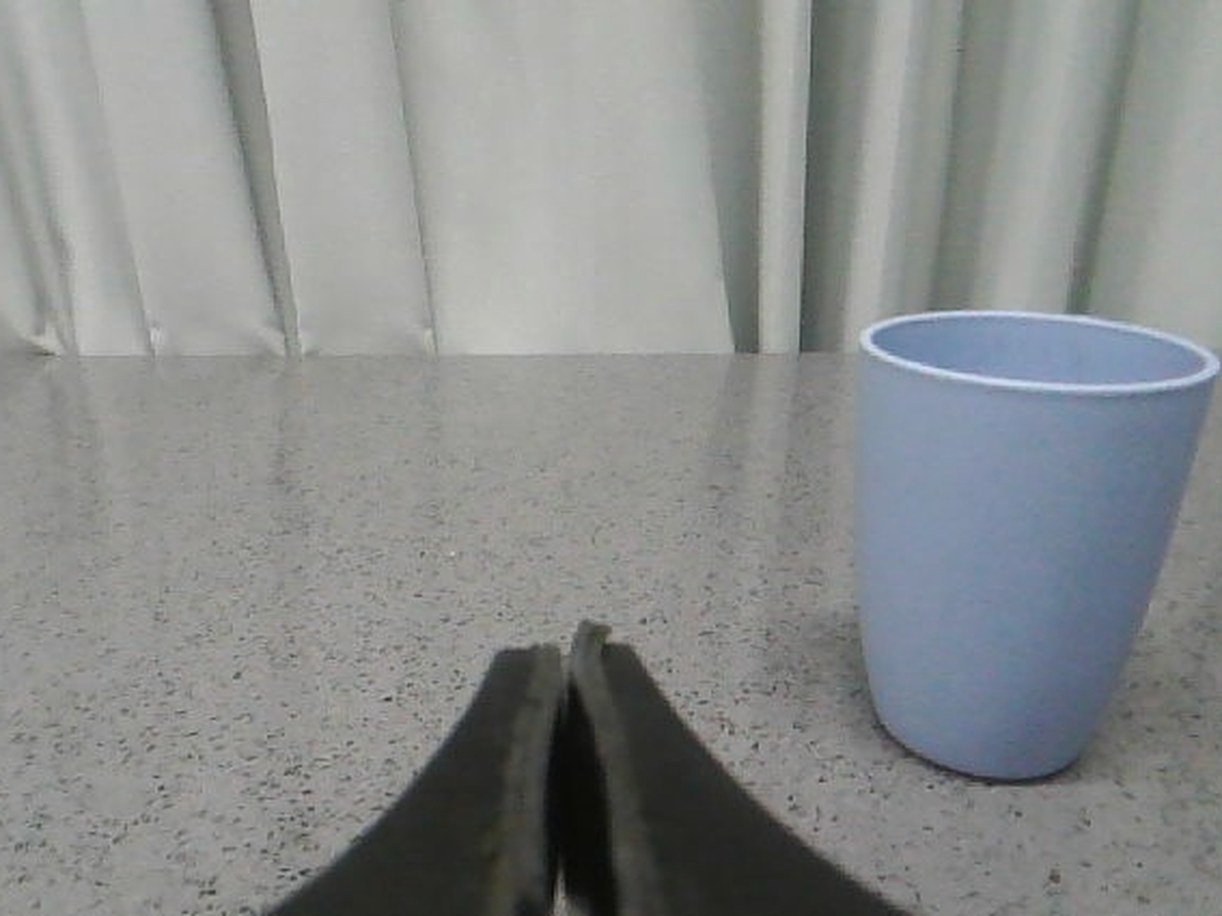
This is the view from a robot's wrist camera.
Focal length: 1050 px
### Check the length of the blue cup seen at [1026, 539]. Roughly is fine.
About 5 in

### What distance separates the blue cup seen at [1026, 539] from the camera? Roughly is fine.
About 9 in

